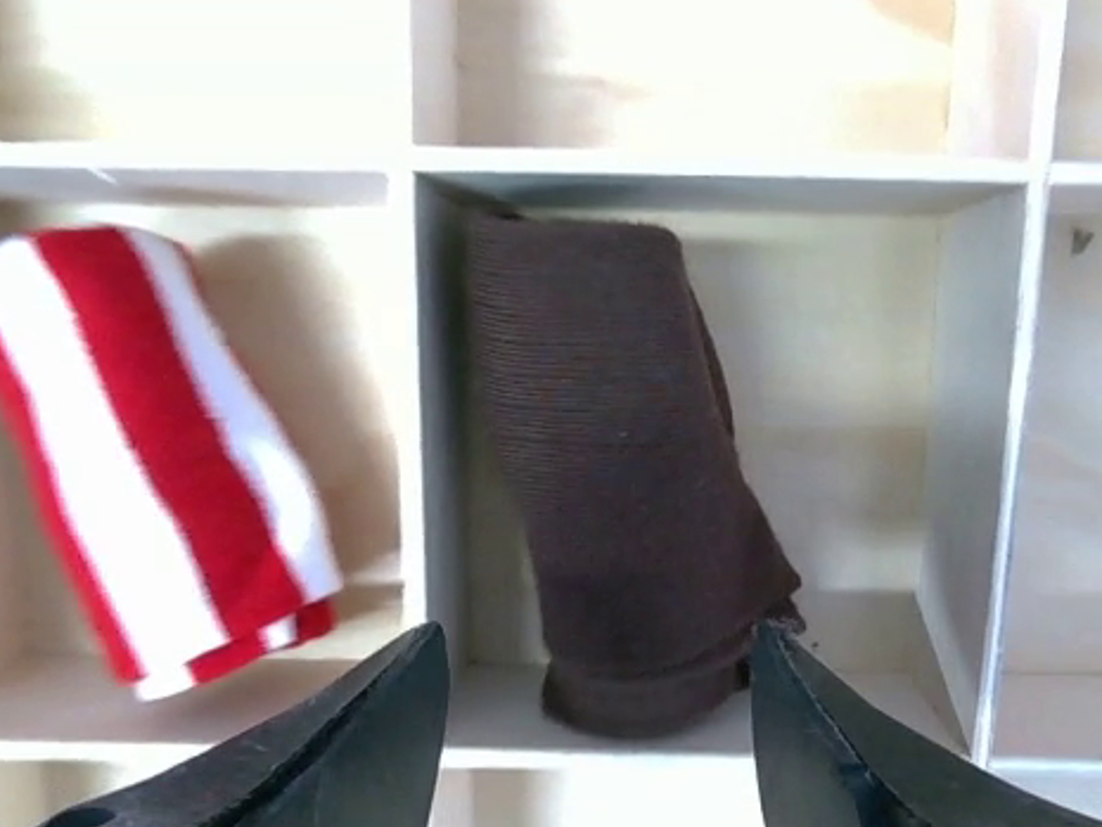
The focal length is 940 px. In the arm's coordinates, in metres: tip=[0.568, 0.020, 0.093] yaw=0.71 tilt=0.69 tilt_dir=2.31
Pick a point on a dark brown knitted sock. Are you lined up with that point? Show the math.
Dark brown knitted sock: pixel (660, 560)
Going straight down, the gripper lands at: (603, 609)
Error right in the picture ≈ 0.010 m
Error up in the picture ≈ 0.009 m
Picture right, in the arm's axes = (cos(yaw), sin(yaw)) = (cos(0.71), sin(0.71)) = (0.758, 0.652)
Picture up, in the arm's axes = (-sin(yaw), cos(yaw)) = (-0.652, 0.758)
Move = error right × picture right + error up × picture up = 0.010 × (0.758, 0.652) + 0.009 × (-0.652, 0.758) = (0.002, 0.013) m
Target = tip + move = (0.568, 0.020) + (0.002, 0.013) = (0.570, 0.033) m
Length of the move = √(0.002² + 0.013²) = 0.013 m
Lined up (within 0.02 m)? 0.013 < 0.02, so yes
